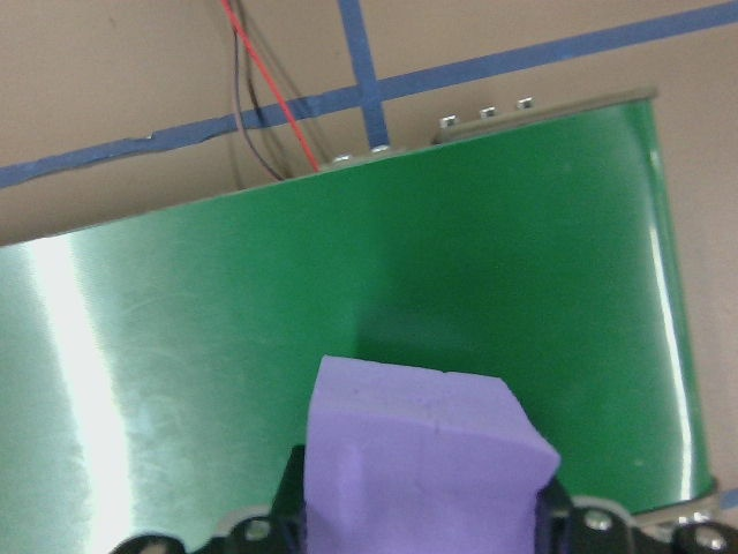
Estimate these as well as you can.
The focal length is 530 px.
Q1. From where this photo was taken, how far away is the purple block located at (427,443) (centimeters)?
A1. I'd estimate 13.5 cm.

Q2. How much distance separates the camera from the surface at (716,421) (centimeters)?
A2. Somewhere near 27.4 cm.

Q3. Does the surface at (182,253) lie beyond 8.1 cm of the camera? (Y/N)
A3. Y.

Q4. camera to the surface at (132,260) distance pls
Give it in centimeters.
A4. 19.2 cm, roughly.

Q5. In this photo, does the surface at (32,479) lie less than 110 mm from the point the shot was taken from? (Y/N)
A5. N.

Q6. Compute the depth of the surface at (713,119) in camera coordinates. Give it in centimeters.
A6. Roughly 25.9 cm from the viewpoint.

